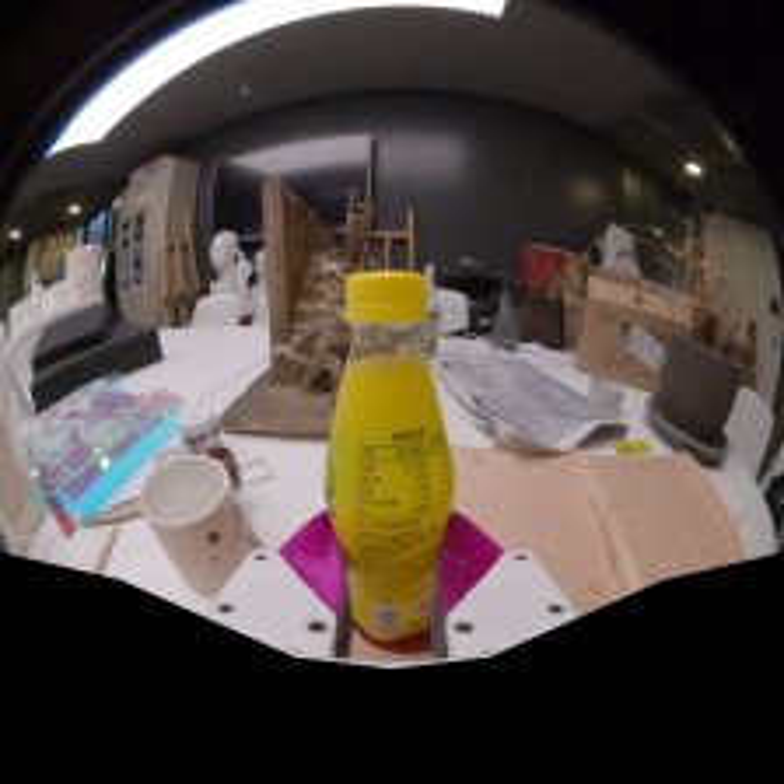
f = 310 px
Width across the yellow bottle at <390, 470>, please. (in inches)
2 inches
Say the depth of the yellow bottle at <390, 470>. (in inches)
4 inches
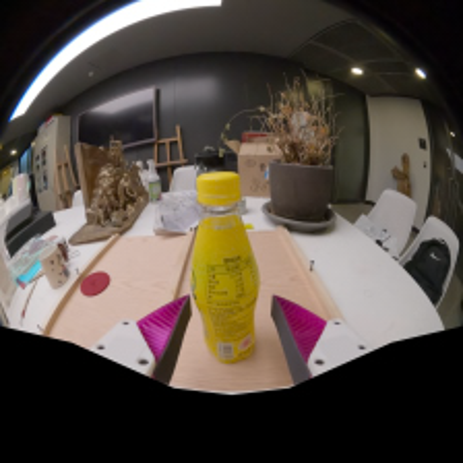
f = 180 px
Say the depth of the yellow bottle at <226, 280>. (in inches)
5 inches
